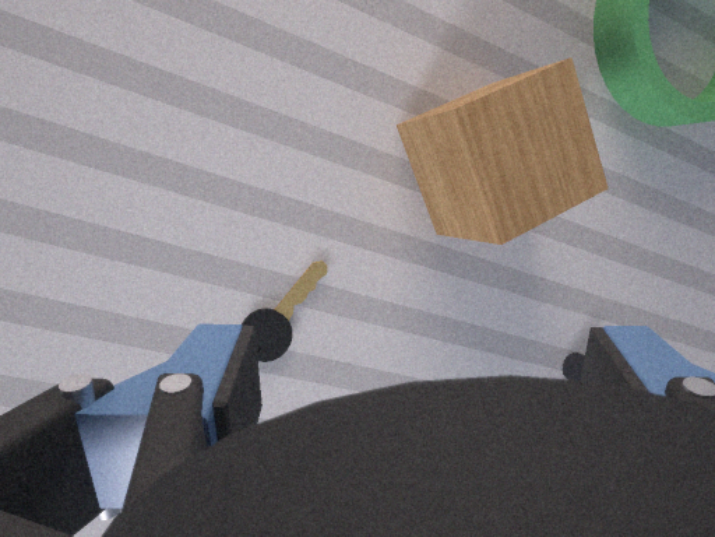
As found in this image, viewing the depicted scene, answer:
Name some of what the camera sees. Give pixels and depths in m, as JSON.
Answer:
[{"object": "key", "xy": [278, 318], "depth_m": 0.231}, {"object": "bolt", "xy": [573, 367], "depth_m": 0.279}, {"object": "cube", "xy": [506, 155], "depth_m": 0.201}]

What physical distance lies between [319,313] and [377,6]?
0.130 metres

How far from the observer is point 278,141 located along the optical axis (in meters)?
0.225

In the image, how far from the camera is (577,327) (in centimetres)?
28.7

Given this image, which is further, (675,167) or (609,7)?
(675,167)

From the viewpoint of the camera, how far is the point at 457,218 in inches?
8.97

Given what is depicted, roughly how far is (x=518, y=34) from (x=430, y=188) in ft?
0.278

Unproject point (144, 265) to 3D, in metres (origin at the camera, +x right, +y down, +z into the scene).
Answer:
(-0.081, -0.001, 0.214)

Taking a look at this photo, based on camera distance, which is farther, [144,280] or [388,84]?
[388,84]

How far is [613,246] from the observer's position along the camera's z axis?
28.8cm

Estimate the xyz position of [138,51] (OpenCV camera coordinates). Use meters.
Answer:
(-0.079, -0.079, 0.204)

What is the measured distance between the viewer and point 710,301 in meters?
0.315

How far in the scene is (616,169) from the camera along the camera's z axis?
11.09 inches

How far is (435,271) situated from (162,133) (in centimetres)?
12.8

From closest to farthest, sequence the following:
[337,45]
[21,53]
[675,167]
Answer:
[21,53] → [337,45] → [675,167]

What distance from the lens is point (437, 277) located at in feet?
0.841

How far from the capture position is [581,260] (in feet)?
0.925

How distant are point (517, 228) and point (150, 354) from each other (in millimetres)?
148
